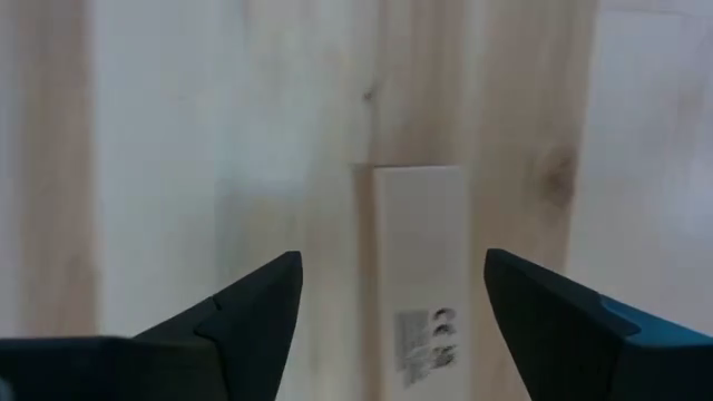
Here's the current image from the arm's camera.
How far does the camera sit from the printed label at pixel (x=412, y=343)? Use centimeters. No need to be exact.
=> 13 cm
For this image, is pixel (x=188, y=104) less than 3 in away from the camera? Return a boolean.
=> False
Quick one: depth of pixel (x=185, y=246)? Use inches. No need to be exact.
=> 5 in
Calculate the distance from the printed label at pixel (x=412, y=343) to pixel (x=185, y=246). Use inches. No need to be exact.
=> 4 in
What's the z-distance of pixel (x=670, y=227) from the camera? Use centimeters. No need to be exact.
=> 14 cm
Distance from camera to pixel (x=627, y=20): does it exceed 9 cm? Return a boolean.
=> True
